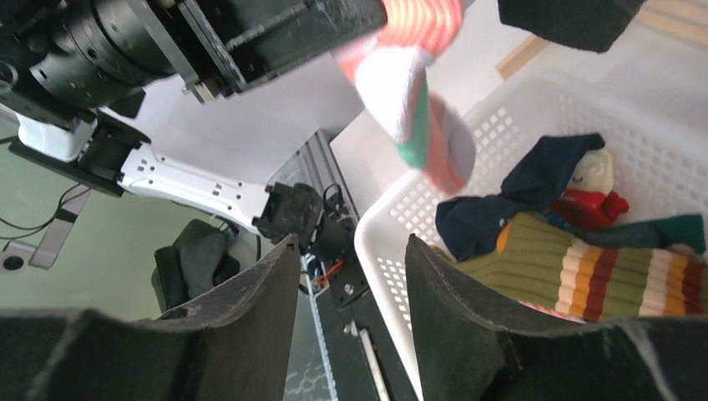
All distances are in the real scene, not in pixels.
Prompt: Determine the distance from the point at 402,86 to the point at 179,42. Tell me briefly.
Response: I'd say 11.0 centimeters.

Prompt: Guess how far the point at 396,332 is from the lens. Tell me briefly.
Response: 32.1 centimeters.

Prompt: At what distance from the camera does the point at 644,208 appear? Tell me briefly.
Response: The camera is 30.2 centimeters from the point at 644,208.

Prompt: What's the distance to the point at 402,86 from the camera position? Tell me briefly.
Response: That's 16.5 centimeters.

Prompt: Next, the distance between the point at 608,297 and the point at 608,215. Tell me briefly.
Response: Around 12.4 centimeters, point to point.

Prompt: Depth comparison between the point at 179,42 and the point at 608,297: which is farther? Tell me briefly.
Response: My answer is the point at 608,297.

